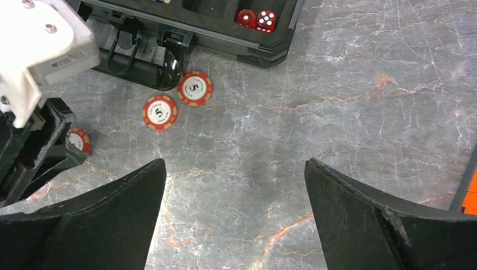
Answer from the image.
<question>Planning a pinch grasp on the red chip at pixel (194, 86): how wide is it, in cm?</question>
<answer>4.0 cm</answer>
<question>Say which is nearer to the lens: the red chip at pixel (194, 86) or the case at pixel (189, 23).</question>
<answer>The case</answer>
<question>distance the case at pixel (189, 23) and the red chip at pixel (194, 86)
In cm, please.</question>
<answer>6.8 cm</answer>
